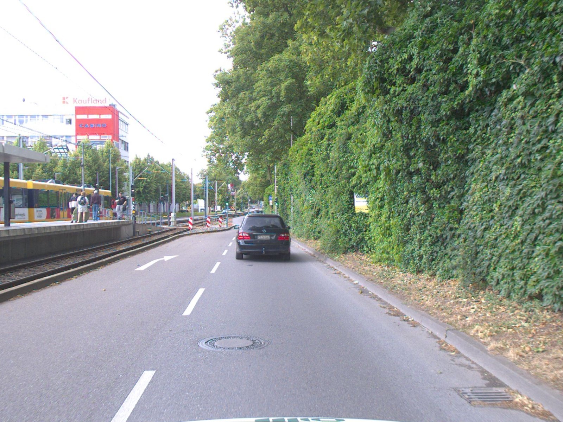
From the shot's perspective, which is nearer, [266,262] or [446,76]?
[446,76]

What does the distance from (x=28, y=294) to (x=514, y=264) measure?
325 inches

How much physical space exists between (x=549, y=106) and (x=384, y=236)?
7.01m

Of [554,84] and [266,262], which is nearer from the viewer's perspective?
[554,84]

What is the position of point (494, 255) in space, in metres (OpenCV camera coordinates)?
(3.14, 0.62, 8.45)

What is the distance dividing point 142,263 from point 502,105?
463 inches

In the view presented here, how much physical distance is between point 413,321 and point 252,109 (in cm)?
2494

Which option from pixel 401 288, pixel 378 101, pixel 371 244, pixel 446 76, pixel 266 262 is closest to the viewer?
pixel 446 76

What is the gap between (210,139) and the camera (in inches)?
1958

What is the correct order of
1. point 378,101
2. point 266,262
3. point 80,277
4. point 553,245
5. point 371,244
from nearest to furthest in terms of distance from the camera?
point 553,245 → point 378,101 → point 80,277 → point 371,244 → point 266,262

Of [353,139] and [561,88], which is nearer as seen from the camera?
[561,88]

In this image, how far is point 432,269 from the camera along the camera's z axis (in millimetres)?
11014

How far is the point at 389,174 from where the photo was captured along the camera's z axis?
1250 cm

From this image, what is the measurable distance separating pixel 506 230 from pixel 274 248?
981 centimetres

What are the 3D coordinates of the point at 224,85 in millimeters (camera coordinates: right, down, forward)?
(-3463, -7245, 34365)

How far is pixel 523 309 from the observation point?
7.39 metres

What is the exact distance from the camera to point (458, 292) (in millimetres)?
9066

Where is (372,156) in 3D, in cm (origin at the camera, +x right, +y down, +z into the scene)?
(231, -133, 1450)

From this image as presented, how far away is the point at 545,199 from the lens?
7.09 meters

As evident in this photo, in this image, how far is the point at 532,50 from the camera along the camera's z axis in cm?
741

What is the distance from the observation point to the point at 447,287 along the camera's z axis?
985 centimetres

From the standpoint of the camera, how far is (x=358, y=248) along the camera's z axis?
17.6 m

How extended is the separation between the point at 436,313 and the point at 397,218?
4757mm
